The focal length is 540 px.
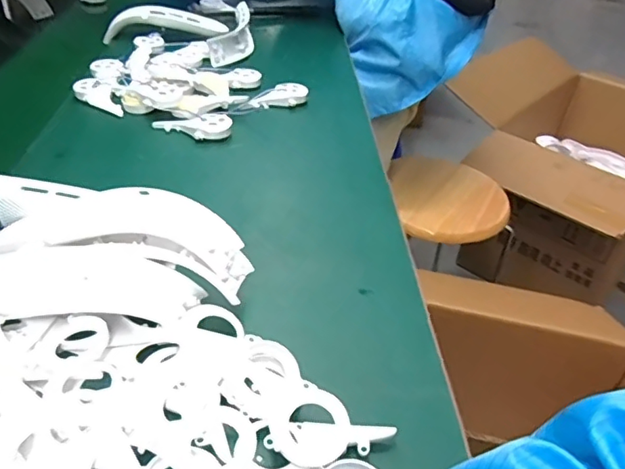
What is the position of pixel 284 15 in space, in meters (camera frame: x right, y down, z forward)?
(-0.055, -0.419, 1.024)

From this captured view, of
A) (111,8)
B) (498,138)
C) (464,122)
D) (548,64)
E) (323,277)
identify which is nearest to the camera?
(323,277)

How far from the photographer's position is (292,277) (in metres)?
0.446

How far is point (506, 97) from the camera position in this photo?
6.419 ft

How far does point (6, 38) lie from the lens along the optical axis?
985 millimetres

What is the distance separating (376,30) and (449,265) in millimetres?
989

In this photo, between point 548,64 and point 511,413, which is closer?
point 511,413

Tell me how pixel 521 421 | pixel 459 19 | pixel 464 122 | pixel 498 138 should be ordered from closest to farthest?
1. pixel 521 421
2. pixel 459 19
3. pixel 498 138
4. pixel 464 122

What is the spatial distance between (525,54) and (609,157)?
456 mm

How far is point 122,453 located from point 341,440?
0.124 m

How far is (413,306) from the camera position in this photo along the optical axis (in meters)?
0.421

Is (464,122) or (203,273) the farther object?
(464,122)

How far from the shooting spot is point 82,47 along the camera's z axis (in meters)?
1.082

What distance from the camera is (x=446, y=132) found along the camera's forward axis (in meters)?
2.667

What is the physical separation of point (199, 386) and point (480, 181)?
1.037 meters

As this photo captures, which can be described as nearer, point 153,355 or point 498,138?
point 153,355

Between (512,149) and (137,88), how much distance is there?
976mm

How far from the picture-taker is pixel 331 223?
514mm

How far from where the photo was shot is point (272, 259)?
0.456 m

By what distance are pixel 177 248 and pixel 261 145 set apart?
294 millimetres

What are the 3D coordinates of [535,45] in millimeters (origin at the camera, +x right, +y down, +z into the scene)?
(759, -644, 1836)

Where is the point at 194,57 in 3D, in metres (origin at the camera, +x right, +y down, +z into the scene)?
(-0.178, -0.267, 0.804)

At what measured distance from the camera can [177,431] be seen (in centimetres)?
31.0
